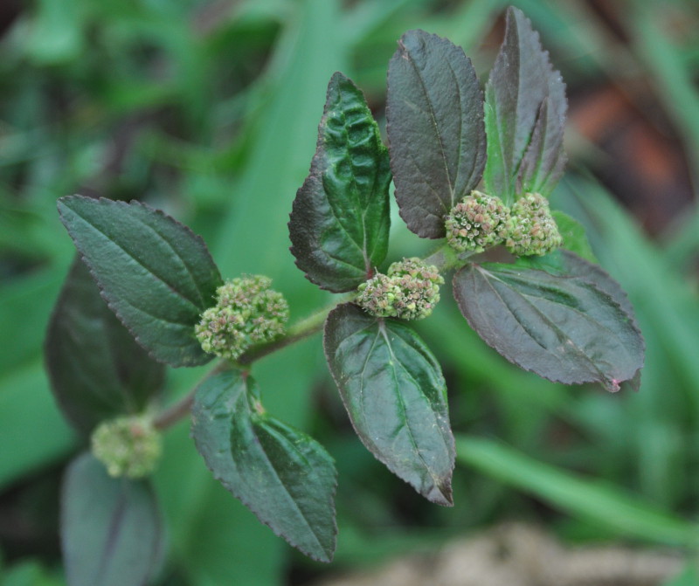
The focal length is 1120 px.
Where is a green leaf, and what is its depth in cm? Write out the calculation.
Position in the image: (343, 195)
Opposite edges: (335, 291), (352, 83)
Apparent size = sqrt((352 - 335)^2 + (291 - 83)^2) = 209 px
Real size ≈ 2.4 cm
Distance from the camera = focal length * real size / apparent size = 1120 * 2.4 / 209 = 12.9 cm
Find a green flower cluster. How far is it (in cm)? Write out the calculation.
Position in the image: (502, 224)
Opposite edges: (445, 222), (557, 228)
Apparent size = sqrt((557 - 445)^2 + (228 - 222)^2) = 112 px
Real size ≈ 1.3 cm
Distance from the camera = focal length * real size / apparent size = 1120 * 1.3 / 112 = 13.0 cm
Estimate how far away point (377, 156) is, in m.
0.128
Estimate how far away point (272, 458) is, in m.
0.131
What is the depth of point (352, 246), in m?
0.129
